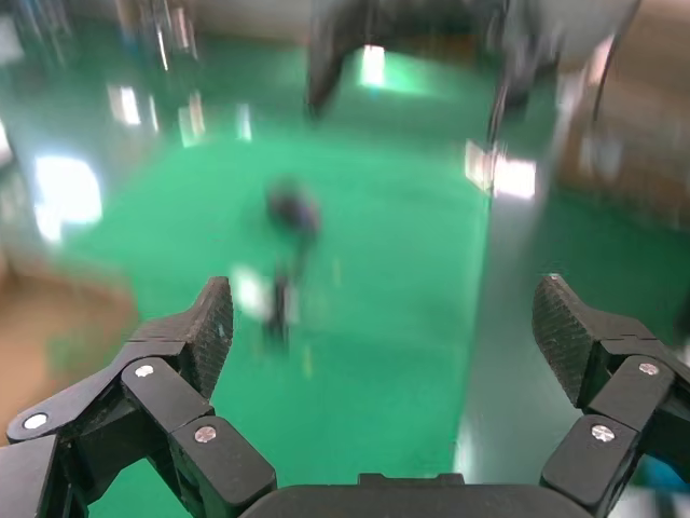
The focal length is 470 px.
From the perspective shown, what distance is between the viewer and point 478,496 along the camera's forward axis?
0.070 meters

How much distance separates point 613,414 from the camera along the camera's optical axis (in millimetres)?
87

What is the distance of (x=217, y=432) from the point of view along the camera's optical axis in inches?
3.42

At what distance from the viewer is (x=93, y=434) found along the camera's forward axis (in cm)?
9.5

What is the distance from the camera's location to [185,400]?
0.096m

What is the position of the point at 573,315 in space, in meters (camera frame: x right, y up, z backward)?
(0.063, -0.016, -0.128)

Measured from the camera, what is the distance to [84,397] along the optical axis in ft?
0.324

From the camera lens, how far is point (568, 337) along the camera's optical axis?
130 mm

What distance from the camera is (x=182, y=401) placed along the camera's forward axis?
0.095 m

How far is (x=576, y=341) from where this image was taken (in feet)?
0.413
